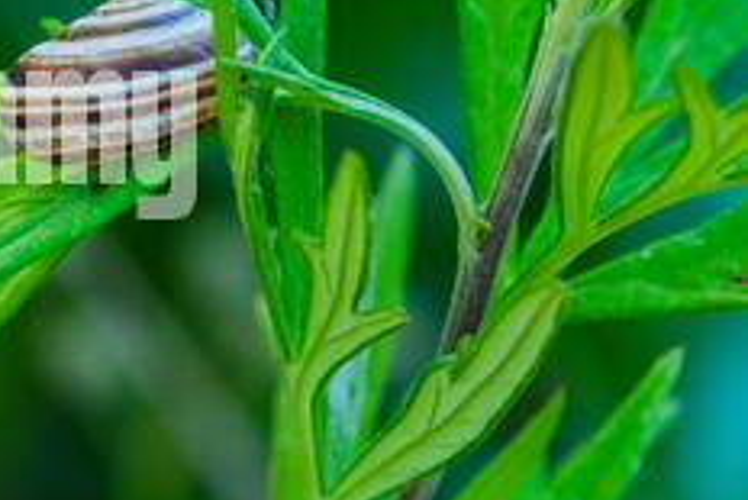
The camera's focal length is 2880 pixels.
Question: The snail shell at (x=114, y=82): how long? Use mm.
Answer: Approx. 21 millimetres

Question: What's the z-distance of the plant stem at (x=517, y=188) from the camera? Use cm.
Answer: Approx. 22.6 centimetres

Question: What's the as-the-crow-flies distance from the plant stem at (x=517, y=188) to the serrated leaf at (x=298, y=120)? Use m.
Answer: Approx. 0.020 metres

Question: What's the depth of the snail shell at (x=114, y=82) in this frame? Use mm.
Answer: Approx. 237 millimetres

